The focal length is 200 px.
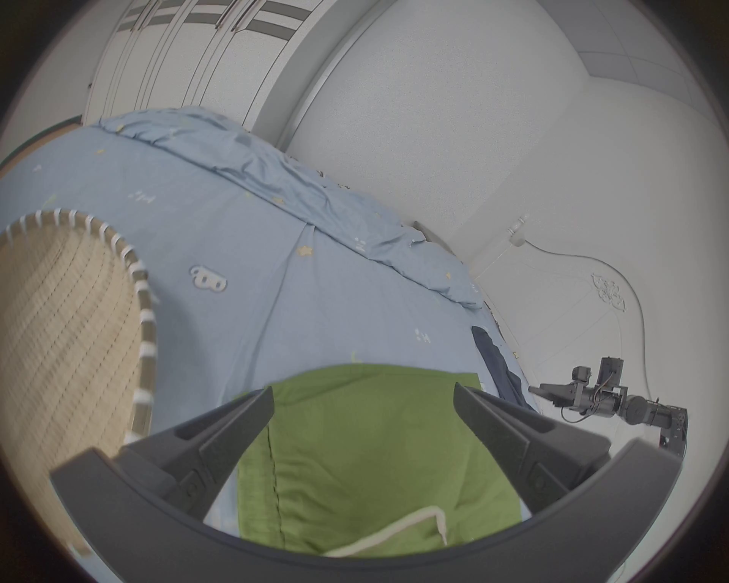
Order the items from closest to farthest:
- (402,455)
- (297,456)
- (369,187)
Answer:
(297,456)
(402,455)
(369,187)

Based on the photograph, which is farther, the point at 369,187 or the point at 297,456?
the point at 369,187

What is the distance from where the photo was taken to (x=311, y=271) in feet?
1.121

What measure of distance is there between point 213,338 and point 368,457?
20.2 cm

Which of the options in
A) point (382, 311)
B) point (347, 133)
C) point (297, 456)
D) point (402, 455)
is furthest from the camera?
point (347, 133)

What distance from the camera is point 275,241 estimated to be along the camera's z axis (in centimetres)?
33.3

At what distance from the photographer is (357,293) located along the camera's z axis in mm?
380

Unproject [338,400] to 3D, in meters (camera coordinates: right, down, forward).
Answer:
(-0.028, 0.118, 0.197)

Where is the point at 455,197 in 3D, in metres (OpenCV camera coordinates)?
(0.758, -0.781, 1.454)

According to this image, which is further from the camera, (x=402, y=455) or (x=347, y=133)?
(x=347, y=133)

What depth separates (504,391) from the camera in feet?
1.527

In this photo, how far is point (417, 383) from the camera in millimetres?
286

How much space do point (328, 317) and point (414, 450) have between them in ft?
0.704

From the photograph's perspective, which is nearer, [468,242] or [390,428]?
[390,428]

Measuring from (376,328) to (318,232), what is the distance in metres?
0.270

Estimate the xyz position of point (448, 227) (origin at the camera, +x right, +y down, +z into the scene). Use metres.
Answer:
(0.747, -0.572, 1.633)

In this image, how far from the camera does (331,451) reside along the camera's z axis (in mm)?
155

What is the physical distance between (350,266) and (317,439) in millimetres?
342

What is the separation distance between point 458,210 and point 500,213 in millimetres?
365

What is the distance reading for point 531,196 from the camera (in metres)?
1.031

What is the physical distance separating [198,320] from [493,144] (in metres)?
1.955

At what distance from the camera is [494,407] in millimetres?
65

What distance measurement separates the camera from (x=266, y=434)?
0.433ft
